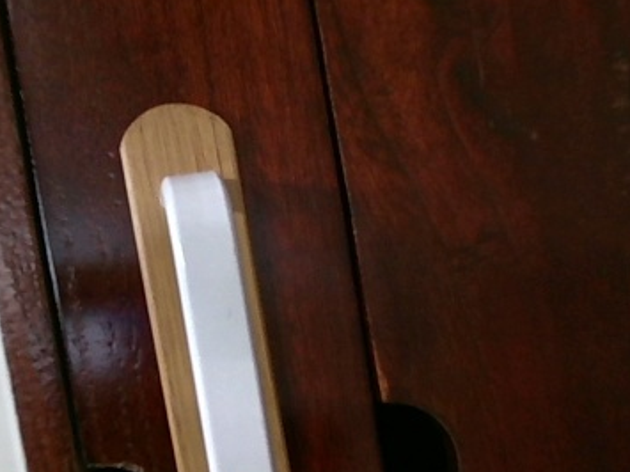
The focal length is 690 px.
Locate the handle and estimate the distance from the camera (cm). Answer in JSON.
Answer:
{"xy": [233, 435], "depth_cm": 14.4}

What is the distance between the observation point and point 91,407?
170 mm

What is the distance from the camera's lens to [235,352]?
0.477 feet

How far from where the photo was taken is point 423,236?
0.19 m

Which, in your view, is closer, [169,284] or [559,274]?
[169,284]

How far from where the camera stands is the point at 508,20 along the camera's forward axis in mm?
195

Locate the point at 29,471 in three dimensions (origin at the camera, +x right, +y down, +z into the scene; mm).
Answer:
(-73, 60, 166)

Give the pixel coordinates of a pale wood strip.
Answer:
[158,226]

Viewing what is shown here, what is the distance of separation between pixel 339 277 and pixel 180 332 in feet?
0.14

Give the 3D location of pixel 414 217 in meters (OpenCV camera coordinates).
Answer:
(0.026, -0.005, 0.187)

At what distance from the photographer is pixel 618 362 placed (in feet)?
0.65

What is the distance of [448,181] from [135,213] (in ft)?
0.27

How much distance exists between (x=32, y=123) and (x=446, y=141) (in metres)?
0.11

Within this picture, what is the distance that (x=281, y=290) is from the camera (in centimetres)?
17.9

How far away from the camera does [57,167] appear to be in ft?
0.56

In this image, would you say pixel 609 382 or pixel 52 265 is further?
pixel 609 382

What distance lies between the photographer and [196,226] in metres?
0.15

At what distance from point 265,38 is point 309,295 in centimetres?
6.7
